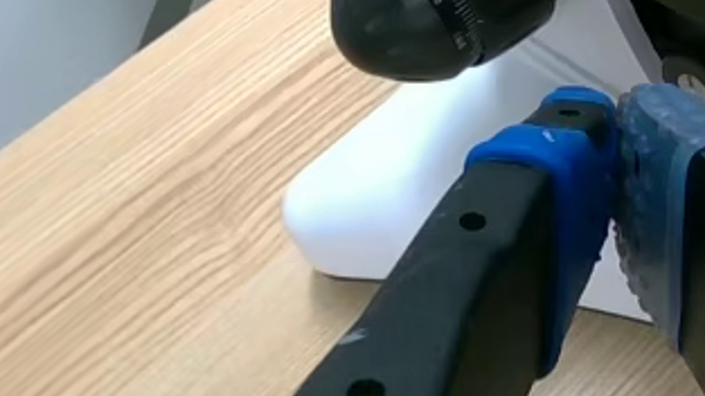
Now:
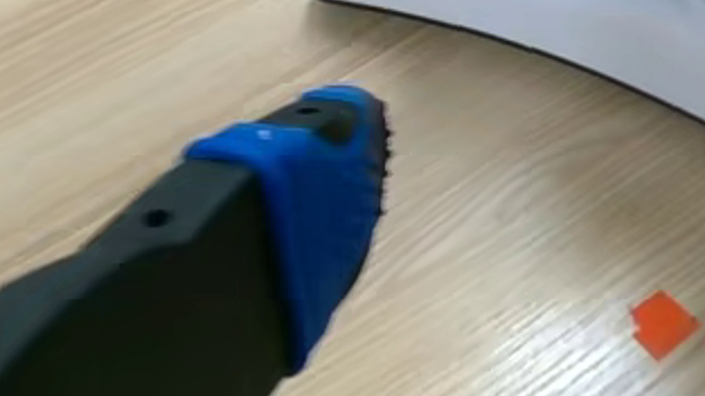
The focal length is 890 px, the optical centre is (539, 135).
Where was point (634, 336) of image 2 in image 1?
out of view
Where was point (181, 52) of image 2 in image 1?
[168, 366]
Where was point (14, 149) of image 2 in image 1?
out of view
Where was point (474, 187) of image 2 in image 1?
out of view
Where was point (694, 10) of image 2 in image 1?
out of view
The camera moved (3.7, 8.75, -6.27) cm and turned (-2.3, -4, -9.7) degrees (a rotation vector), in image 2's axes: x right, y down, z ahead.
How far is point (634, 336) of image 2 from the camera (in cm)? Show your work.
Match in image 1: out of view, so can't triangulate
Estimated depth: about 30.1 cm
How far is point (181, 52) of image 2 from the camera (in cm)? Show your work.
Match in image 1: (168, 366)
Lens distortion: small
Corrected for the turn = (168, 366) rotated by (2.3, 4, 9.7) degrees = (212, 265)
Parallax in y = 265 - 52 = 213 px
Pixels from centre = 265 - 135 = 130 px
Depth = (focal length * move down - pixels from centre * move ahead) / parallax = (890 * 8.75 - 130 * (-6.27)) / 213 = (7787.5 - (-815.1)) / 213 = 8602.6 / 213 = 40.4 cm
